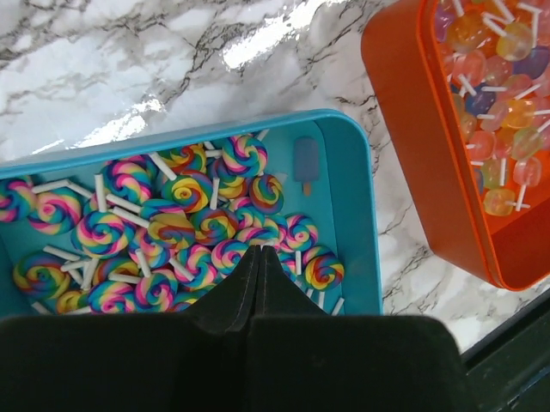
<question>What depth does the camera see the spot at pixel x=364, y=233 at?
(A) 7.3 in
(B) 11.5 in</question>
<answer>(A) 7.3 in</answer>
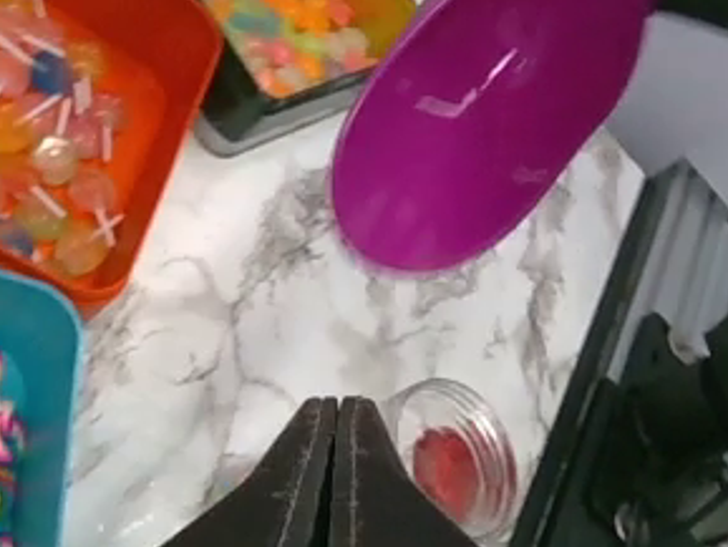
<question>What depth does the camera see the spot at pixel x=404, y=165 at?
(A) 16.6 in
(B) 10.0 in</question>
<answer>(B) 10.0 in</answer>
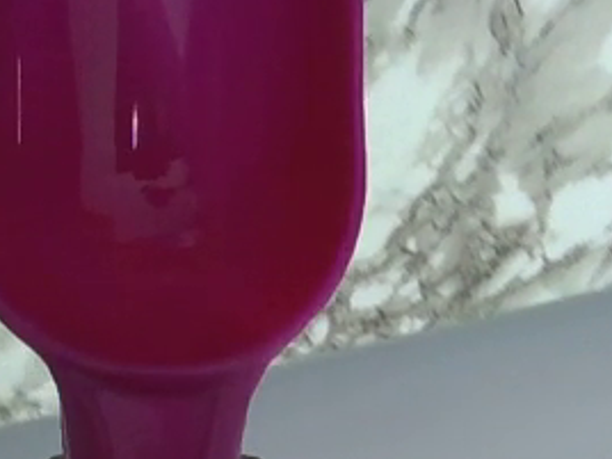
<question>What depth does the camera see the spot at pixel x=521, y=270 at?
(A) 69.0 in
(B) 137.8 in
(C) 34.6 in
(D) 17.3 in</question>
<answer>(D) 17.3 in</answer>
